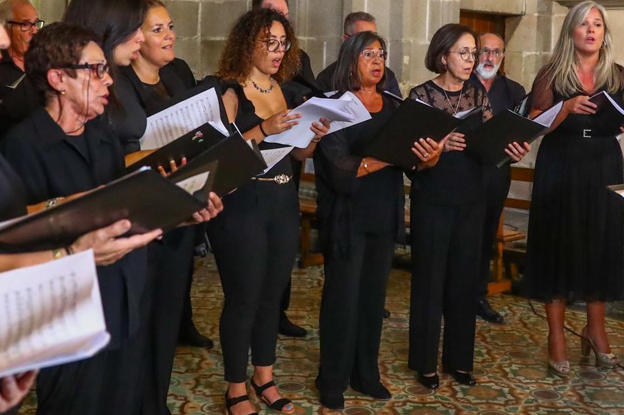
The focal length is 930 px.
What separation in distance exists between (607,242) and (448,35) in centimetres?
123

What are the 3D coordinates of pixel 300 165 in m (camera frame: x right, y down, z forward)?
(-0.05, -0.18, 4.00)

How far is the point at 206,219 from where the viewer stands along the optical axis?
2917 mm

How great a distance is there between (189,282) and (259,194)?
53cm

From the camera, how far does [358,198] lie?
3.96 m

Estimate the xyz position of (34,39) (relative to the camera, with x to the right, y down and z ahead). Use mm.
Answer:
(-737, -446, 2445)

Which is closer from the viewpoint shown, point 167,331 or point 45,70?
point 45,70

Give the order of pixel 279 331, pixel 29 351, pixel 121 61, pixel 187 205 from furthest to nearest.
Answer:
pixel 279 331 > pixel 121 61 > pixel 187 205 > pixel 29 351

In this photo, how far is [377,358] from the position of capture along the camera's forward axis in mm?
4305

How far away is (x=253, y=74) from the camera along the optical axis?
3.76 meters

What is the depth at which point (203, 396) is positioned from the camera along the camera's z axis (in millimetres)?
4157

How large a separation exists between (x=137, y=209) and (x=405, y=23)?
18.0ft

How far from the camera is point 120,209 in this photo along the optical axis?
1.98m

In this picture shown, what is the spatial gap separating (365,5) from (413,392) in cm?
360

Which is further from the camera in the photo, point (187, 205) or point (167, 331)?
point (167, 331)

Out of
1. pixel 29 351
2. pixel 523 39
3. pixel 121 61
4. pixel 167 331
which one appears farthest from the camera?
pixel 523 39

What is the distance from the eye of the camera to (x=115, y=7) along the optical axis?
9.82ft

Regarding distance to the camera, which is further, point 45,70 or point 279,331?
point 279,331

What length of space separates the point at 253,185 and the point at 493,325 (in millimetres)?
2222

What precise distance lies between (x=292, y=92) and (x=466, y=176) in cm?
85

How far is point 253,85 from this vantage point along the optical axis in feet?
12.3

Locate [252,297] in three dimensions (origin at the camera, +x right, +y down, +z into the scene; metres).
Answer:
(-0.24, 0.36, 3.77)

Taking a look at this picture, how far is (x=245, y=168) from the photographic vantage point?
8.74 ft
